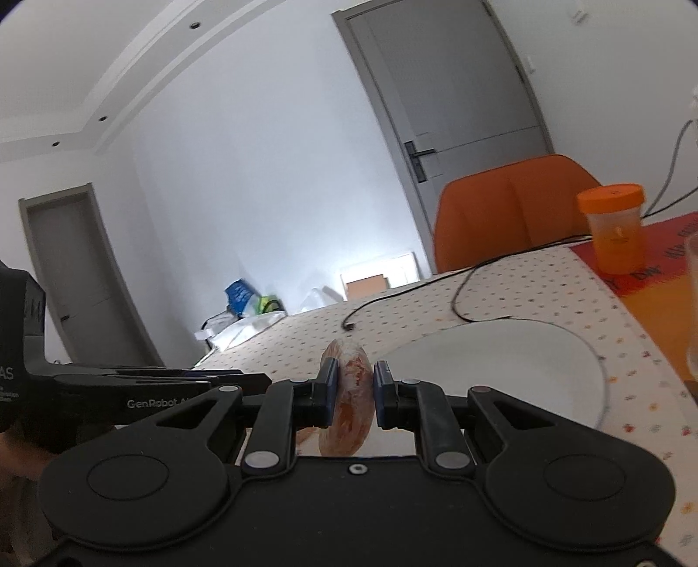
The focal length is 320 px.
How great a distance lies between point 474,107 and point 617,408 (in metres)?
1.719

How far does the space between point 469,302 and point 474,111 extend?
147.6cm

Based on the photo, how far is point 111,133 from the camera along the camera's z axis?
77.15 inches

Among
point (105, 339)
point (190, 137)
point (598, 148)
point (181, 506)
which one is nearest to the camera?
point (181, 506)

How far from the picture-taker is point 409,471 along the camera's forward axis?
5.4cm

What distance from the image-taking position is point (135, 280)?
243.9 centimetres

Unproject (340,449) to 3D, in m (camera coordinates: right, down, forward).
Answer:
(-0.007, 0.062, 0.115)

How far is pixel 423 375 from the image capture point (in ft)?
0.927

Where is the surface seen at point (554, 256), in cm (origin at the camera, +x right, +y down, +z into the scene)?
(31.9, -5.3, 46.3)

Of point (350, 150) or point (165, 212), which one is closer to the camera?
point (350, 150)

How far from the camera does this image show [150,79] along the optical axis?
1.681 m

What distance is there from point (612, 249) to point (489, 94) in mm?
1511

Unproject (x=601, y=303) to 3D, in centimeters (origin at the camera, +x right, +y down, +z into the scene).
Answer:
(26.0, 1.7, 27.8)

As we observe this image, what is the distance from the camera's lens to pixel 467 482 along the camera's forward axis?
50 millimetres

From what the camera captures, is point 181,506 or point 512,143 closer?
point 181,506

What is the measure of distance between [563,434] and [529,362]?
20.4cm

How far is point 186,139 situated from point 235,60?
659 millimetres

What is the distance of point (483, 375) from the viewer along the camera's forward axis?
0.846 feet

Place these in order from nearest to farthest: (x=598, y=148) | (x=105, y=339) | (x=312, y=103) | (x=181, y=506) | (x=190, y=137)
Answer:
(x=181, y=506), (x=598, y=148), (x=312, y=103), (x=190, y=137), (x=105, y=339)

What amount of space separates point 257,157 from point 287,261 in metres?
0.695

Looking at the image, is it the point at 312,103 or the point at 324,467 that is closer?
the point at 324,467

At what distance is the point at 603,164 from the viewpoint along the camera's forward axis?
0.938 meters

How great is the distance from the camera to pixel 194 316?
7.875 feet
